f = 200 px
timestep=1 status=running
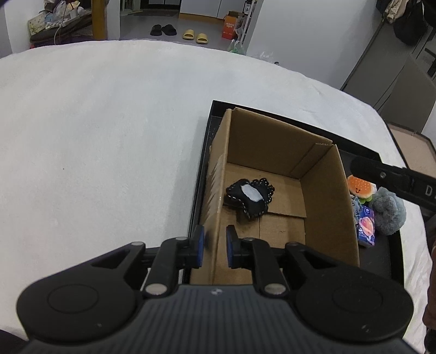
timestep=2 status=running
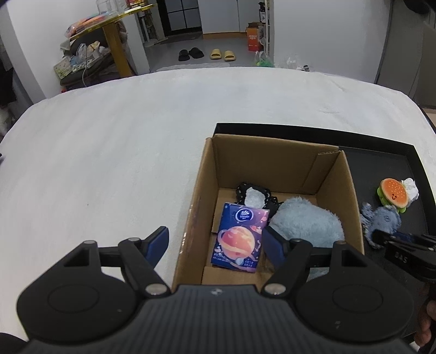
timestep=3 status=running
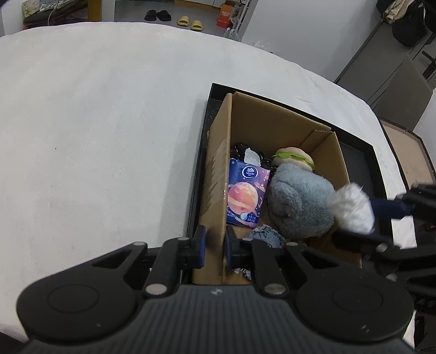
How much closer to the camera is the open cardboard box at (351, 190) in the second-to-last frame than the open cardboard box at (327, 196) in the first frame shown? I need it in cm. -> 7.2 cm
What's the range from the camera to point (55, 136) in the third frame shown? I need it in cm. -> ~24.0 cm
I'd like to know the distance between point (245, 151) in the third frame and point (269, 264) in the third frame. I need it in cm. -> ~20.6 cm
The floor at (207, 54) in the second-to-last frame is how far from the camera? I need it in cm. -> ~182.1 cm
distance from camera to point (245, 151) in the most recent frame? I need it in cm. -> ~26.8 cm
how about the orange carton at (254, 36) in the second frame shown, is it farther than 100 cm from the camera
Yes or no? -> Yes
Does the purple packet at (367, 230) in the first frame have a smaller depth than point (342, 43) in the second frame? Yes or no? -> Yes
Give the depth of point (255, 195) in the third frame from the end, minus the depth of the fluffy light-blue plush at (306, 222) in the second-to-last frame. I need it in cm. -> 8.1 cm
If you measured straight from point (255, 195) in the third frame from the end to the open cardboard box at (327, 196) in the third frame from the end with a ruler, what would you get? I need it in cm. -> ~9.8 cm
